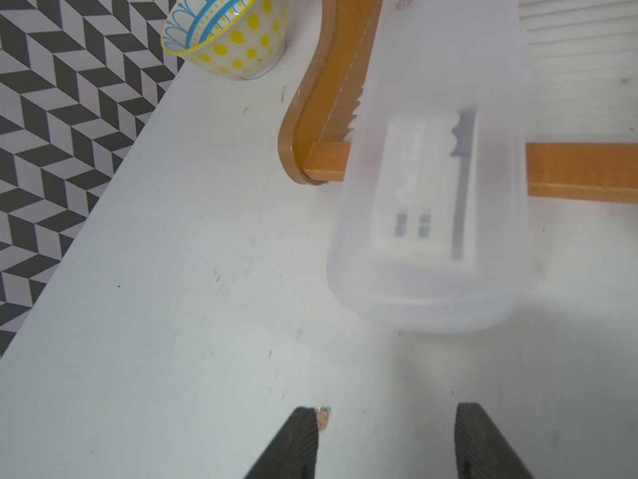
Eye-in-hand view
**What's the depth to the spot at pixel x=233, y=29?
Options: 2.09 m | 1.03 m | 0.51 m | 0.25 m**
0.25 m

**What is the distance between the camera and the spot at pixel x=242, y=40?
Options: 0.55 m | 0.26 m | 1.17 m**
0.26 m

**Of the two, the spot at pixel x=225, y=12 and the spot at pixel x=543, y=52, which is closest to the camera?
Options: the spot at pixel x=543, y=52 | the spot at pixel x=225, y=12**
the spot at pixel x=543, y=52

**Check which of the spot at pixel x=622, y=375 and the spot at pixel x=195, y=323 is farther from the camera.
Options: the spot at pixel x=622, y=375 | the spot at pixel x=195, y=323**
the spot at pixel x=195, y=323

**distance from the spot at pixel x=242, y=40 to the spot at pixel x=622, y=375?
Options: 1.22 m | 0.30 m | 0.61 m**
0.30 m

